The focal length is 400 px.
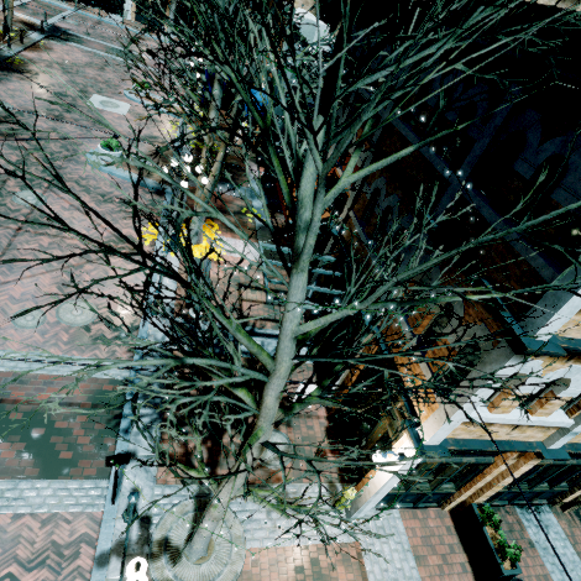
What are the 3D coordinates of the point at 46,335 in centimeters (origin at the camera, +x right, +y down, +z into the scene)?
(-634, 117, 1034)

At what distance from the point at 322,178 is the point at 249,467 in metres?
2.31

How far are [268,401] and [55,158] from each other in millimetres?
17013

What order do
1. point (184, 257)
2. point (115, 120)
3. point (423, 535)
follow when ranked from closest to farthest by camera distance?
point (184, 257) → point (423, 535) → point (115, 120)

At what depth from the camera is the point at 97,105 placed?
22396 millimetres

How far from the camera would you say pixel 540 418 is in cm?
728

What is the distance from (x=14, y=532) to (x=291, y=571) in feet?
17.0

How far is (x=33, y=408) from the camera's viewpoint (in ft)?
29.0

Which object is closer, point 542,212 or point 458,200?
point 542,212

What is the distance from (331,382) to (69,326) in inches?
331

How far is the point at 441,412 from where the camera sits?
22.1 ft

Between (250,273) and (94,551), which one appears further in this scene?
(250,273)

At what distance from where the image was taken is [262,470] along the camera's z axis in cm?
933

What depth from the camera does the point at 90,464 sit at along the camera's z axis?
27.4ft

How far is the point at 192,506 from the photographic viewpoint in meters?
8.23

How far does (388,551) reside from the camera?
880cm

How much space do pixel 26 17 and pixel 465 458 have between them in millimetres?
40618

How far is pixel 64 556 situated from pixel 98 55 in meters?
33.1

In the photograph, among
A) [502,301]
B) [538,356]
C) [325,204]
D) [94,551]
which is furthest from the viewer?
[94,551]

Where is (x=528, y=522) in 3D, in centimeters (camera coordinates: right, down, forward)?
(641, 623, 1055)

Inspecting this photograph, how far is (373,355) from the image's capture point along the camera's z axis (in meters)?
3.93

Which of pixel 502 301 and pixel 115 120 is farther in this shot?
pixel 115 120

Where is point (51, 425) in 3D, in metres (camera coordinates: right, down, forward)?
(-5.22, 2.96, 8.69)
